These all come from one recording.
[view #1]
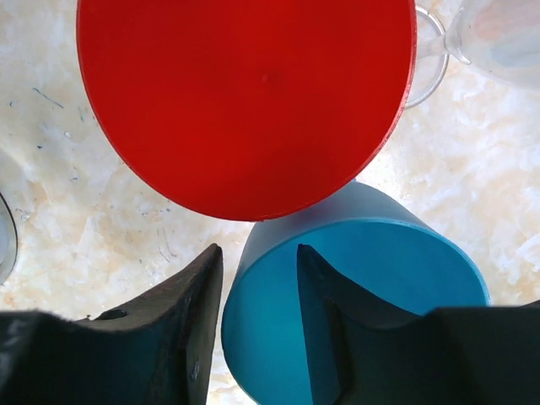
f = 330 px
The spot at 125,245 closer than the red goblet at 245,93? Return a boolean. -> false
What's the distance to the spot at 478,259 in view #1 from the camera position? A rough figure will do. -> 28 cm
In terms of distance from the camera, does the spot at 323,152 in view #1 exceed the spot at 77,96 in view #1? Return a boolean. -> false
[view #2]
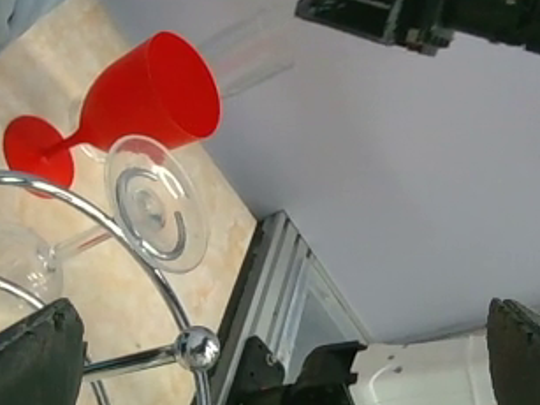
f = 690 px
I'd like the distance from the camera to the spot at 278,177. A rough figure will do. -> 91 cm
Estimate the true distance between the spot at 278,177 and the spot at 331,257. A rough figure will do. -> 15 cm
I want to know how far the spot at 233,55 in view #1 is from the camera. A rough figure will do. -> 8 cm
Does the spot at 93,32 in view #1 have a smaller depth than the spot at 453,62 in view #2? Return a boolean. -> true
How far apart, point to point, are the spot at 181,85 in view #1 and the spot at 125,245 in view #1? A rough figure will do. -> 23 cm
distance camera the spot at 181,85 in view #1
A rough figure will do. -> 8 cm
